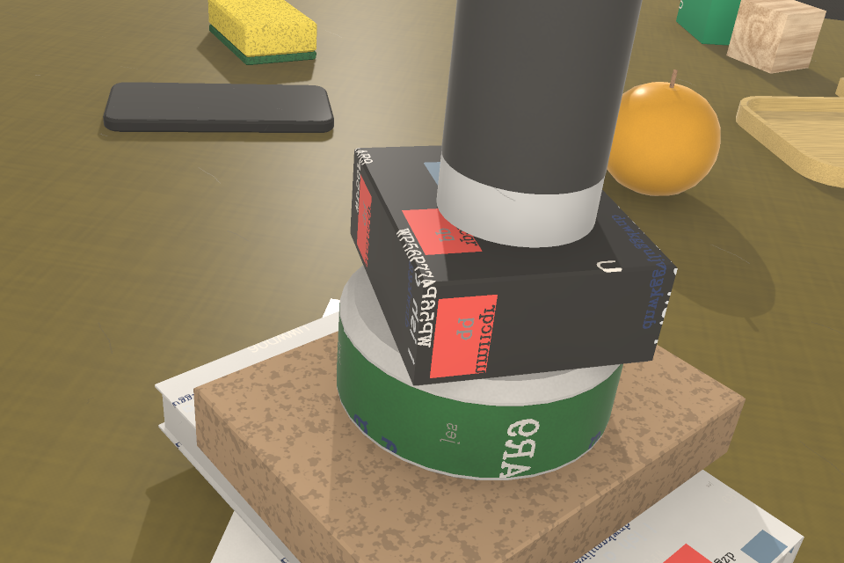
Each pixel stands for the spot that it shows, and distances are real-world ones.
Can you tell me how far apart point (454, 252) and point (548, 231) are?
24 mm

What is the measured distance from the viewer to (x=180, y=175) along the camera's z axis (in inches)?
20.18

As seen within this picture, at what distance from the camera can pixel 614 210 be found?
0.819ft

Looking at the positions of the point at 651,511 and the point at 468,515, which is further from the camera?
the point at 651,511

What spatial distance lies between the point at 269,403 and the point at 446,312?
0.080 metres

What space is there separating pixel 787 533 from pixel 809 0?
5.155 m

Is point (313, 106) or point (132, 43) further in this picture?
point (132, 43)

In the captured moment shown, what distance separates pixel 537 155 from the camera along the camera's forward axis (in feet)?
0.703

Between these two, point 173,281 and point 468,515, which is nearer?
point 468,515

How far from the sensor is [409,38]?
774 millimetres

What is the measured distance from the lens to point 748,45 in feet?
2.589

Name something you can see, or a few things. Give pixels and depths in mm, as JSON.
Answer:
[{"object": "box", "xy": [497, 288], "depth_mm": 215}, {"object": "cube", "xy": [775, 34], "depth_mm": 763}]

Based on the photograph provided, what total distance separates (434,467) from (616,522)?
0.205 ft

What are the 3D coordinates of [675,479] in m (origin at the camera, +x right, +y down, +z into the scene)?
(0.080, 0.062, 0.282)

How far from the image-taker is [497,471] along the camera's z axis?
0.241 meters

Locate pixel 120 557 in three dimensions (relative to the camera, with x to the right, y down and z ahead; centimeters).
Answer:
(-9.5, 8.7, 28.2)

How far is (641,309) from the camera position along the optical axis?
231 mm

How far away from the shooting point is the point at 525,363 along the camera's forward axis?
0.230m
